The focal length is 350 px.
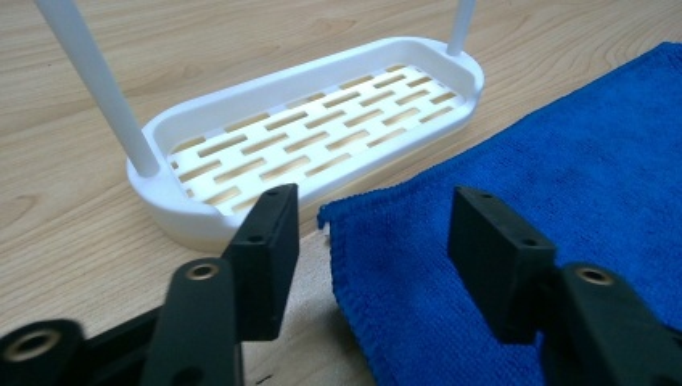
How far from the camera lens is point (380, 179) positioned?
15.5 cm

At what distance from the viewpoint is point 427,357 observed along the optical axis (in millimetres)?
109

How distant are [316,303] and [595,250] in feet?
0.37

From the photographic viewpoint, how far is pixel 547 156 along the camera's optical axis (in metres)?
0.17

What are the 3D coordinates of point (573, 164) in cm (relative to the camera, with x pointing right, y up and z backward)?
(11.3, 1.4, -16.9)

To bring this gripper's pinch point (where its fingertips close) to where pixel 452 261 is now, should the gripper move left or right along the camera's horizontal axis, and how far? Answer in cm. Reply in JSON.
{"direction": "right", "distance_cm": 2.1}

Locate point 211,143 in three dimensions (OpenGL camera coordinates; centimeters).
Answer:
(-5.7, 2.2, -15.3)

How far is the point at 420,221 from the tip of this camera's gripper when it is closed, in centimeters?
3.3

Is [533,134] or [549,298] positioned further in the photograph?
[533,134]

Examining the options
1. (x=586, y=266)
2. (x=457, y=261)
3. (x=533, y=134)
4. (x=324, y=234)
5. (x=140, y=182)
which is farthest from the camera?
(x=533, y=134)

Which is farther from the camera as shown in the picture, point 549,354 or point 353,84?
point 353,84

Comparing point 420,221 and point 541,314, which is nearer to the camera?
point 541,314

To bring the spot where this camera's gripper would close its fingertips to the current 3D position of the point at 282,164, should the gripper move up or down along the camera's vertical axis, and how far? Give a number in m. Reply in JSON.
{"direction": "up", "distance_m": 0.019}

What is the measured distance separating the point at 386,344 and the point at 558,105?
17.3 centimetres

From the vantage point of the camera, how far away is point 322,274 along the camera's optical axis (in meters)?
0.13

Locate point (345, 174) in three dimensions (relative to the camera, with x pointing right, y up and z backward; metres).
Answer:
(0.001, 0.008, -0.140)

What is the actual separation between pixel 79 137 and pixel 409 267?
16.7 centimetres

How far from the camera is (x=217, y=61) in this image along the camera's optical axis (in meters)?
0.22

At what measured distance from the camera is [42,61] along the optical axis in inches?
8.20

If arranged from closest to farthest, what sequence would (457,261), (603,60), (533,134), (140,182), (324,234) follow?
(457,261) → (140,182) → (324,234) → (533,134) → (603,60)

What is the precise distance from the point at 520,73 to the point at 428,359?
19.6 centimetres

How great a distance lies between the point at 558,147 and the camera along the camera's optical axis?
176 millimetres

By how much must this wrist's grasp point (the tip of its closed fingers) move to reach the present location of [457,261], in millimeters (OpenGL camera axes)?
(22, -11, 19)

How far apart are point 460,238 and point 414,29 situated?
213mm

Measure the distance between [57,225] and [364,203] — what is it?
0.12m

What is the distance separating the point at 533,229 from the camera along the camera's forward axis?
0.245ft

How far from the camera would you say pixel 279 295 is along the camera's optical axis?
0.08 m
